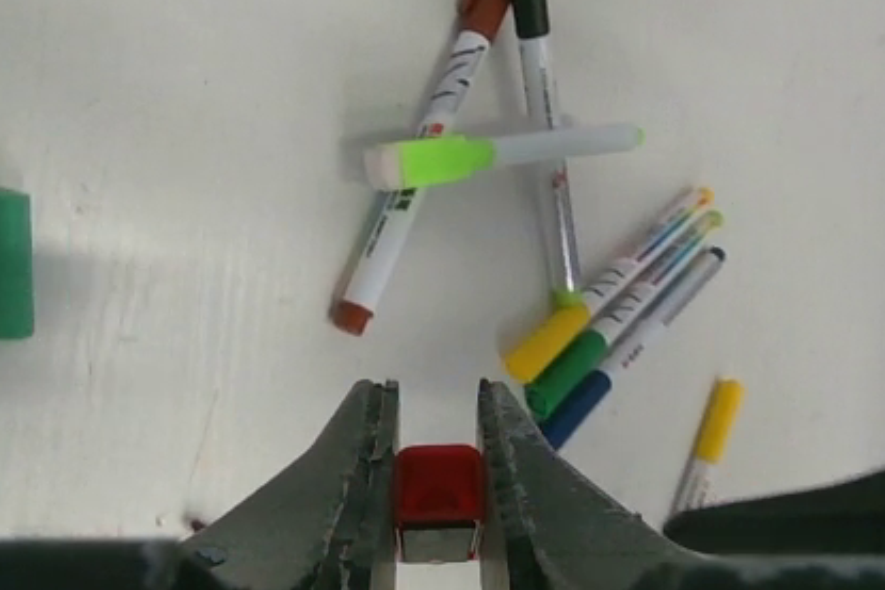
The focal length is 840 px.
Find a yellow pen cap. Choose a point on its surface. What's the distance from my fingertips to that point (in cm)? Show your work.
Where the fingertips would meet: pixel (443, 399), depth ~ 14.9 cm
Yellow pen cap: pixel (709, 448), depth ~ 40.4 cm
Forward = object depth - fingertip depth = 40.4 - 14.9 = 25.5 cm
Right of the fingertips ~ 12.9 cm
Down from the fingertips ~ 5.5 cm
Total distance = sqrt(forward**2 + right**2 + down**2) = sqrt(25.5**2 + 12.9**2 + 5.5**2) = 29.1 cm
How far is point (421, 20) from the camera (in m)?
0.25
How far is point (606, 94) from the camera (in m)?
0.32
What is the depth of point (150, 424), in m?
0.21
